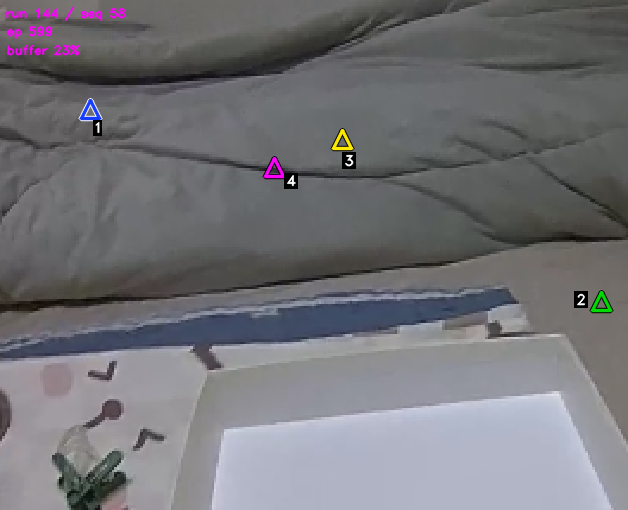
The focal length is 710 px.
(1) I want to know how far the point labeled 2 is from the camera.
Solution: ~0.660 m
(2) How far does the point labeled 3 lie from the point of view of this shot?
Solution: ~0.786 m
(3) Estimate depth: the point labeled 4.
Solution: ~0.779 m
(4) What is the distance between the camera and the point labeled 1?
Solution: ~0.874 m
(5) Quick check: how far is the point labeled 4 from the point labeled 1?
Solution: ~0.281 m
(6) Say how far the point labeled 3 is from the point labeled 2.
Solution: ~0.331 m
